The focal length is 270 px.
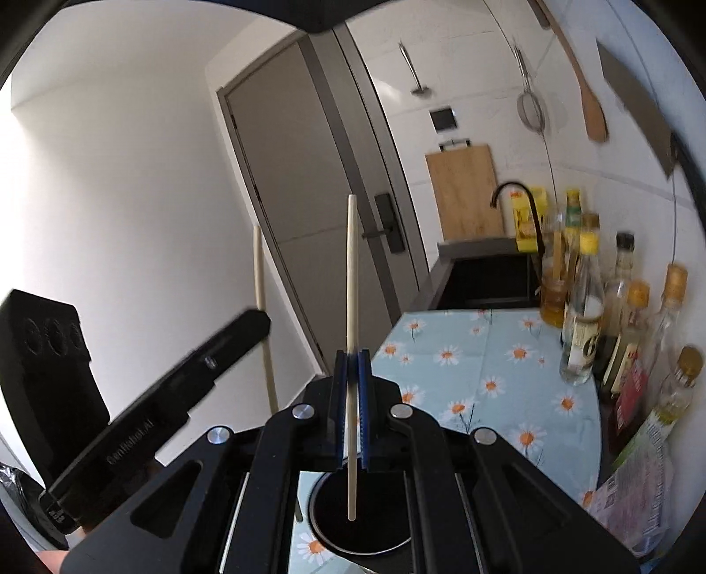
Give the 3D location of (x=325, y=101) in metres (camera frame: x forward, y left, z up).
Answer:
(1.027, 0.113, 0.888)

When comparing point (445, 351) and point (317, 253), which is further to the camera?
point (317, 253)

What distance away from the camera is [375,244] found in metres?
1.286

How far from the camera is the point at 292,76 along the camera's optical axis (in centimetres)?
101.5

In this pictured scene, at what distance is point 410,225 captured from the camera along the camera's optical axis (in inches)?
45.19

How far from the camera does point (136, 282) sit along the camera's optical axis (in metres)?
0.976

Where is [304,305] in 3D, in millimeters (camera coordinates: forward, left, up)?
(1736, 297, -78)

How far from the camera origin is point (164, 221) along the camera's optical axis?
1.100m

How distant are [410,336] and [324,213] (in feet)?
2.986

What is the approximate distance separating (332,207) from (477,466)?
1.336m

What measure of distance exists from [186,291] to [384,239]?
3.390 ft

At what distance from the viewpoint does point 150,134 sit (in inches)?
37.35

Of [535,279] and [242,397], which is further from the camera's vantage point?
[242,397]

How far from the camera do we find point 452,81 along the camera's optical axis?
2.410ft

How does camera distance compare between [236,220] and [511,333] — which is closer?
[511,333]

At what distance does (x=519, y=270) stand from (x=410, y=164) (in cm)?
60.2

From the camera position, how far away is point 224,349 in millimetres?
118
